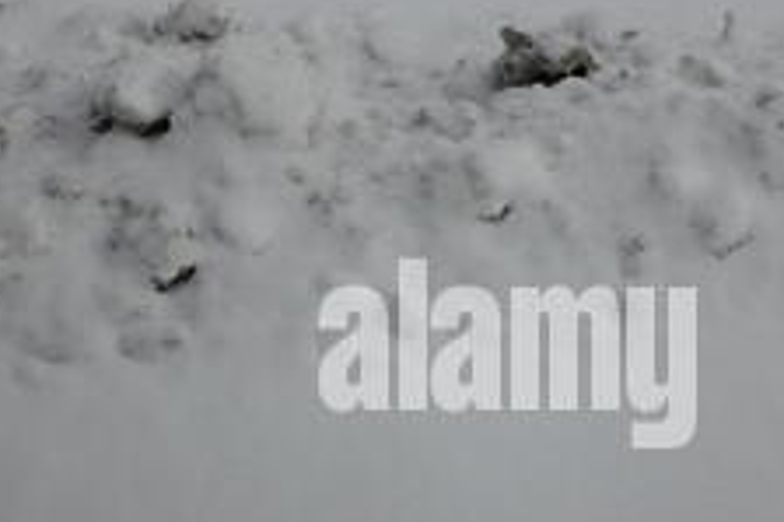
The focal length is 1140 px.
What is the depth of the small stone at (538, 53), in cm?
344.5
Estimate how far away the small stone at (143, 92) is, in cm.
321.3
